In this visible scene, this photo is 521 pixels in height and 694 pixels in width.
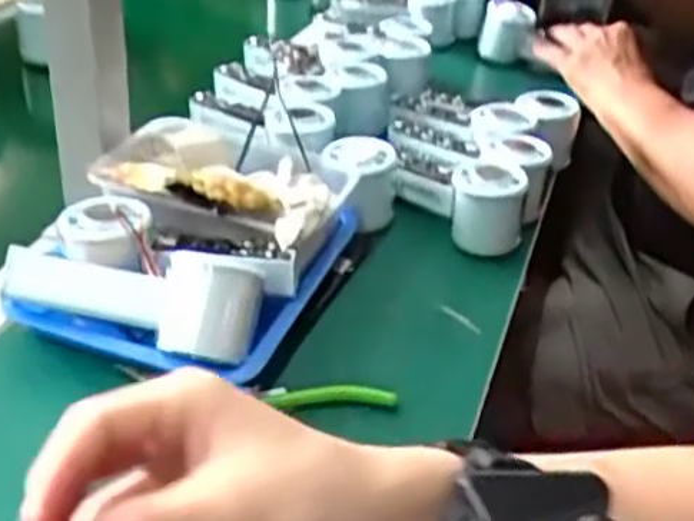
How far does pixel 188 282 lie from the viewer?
483 mm

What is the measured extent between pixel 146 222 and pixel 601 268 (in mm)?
545

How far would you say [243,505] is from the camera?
0.292 metres

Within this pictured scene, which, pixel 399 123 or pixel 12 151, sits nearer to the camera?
pixel 399 123

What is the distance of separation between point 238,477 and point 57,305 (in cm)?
24.8

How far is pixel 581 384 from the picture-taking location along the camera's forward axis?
85.5 cm

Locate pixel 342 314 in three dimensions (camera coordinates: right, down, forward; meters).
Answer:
(-0.003, 0.038, 0.591)

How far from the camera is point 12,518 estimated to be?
57.5 cm

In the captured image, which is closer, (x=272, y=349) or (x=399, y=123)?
(x=272, y=349)

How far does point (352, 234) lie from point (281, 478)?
1.182 ft

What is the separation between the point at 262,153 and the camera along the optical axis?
26.29 inches

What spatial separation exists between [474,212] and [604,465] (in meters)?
0.304

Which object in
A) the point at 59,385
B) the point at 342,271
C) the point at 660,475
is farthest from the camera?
the point at 342,271

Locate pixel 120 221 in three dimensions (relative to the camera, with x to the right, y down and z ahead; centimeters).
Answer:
(-14.0, -2.4, 51.8)

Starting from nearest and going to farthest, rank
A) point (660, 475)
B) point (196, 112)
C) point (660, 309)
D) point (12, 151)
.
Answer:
point (660, 475)
point (196, 112)
point (660, 309)
point (12, 151)

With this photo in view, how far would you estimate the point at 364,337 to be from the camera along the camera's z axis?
0.568m

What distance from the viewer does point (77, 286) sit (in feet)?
1.607

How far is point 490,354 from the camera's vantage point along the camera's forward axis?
57.2 centimetres

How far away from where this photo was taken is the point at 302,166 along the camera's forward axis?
0.645 meters

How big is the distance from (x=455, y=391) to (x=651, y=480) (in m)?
0.157

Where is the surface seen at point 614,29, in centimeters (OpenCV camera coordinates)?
(30.6, -26.4, 95.4)

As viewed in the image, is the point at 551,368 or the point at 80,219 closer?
the point at 80,219

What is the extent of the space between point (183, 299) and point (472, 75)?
0.679 metres
